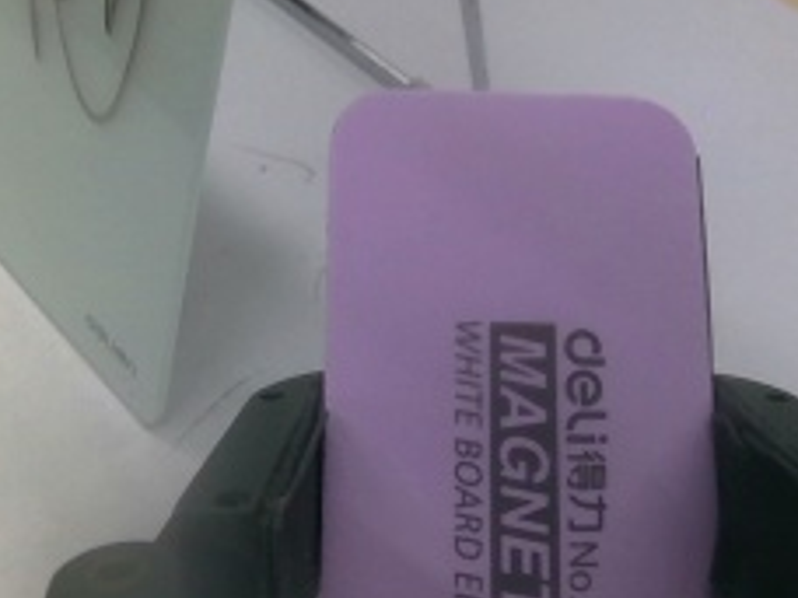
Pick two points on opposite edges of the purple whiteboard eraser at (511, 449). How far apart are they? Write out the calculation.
Physical span ≈ 4.2 cm
Opposite edges: (327, 449), (712, 449)
Span in the image = 712 - 327 = 385 px
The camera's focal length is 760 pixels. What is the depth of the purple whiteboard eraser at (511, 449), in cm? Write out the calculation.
Depth = focal length * physical span / span in the image = 760 * 4.2 / 385 = 8.3 cm
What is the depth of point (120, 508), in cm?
18.2
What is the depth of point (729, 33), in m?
0.31
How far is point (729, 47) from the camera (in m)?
0.30
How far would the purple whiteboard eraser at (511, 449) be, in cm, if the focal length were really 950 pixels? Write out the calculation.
Depth = focal length * physical span / span in the image = 950 * 4.2 / 385 = 10.4 cm
